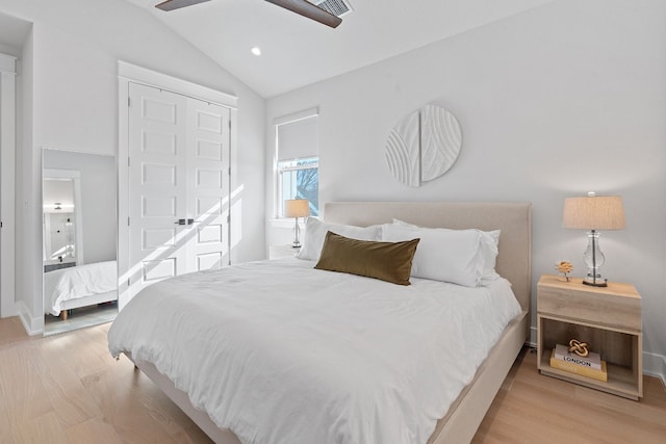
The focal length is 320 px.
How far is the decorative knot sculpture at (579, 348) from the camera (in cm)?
224.8
